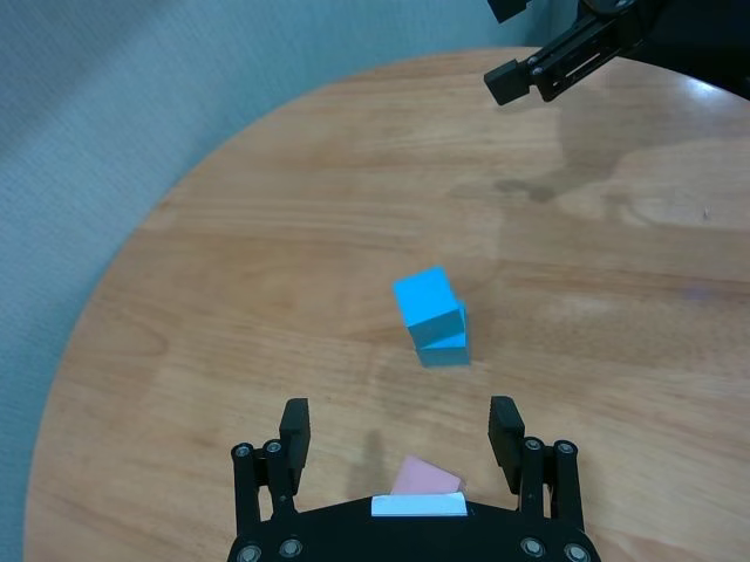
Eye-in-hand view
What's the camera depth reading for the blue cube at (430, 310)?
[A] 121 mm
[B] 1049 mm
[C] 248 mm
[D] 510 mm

[C] 248 mm

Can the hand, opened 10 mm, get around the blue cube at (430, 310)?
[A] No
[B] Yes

[A] No

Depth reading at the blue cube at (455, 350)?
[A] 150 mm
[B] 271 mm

[B] 271 mm

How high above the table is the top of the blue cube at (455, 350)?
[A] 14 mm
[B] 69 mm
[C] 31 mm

[C] 31 mm

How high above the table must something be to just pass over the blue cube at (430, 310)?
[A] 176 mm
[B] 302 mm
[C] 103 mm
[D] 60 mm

[D] 60 mm

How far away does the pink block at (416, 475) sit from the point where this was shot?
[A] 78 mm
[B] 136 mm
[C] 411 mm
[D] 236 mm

[D] 236 mm

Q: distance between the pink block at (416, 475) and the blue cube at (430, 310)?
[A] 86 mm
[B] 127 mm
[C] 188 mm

[A] 86 mm

